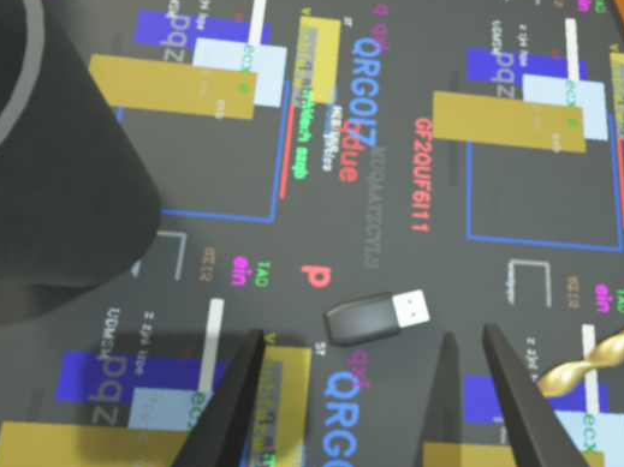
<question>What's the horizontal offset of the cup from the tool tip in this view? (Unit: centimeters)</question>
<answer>left: 7.3 cm</answer>
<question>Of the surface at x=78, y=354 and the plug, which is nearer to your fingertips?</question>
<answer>the plug</answer>
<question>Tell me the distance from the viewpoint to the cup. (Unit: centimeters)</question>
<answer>about 9.2 cm</answer>
